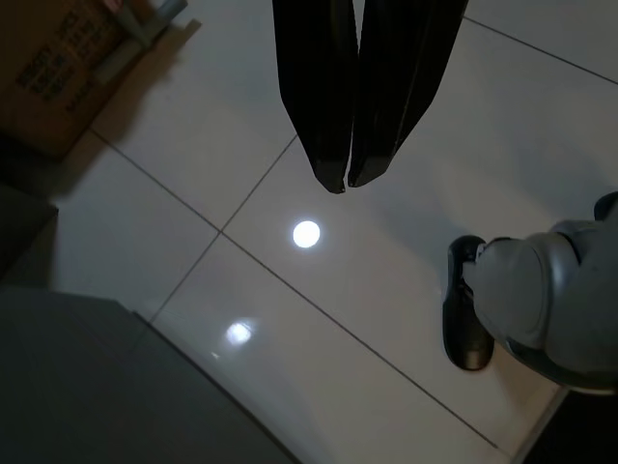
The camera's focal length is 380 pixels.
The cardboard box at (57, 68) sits 62.8 centimetres from the camera.
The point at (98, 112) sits 79.2 centimetres from the camera.
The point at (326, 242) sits 65.3 centimetres from the camera.
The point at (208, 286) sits 67.0 centimetres from the camera.
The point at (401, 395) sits 58.3 centimetres from the camera.
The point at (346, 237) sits 65.1 centimetres from the camera.
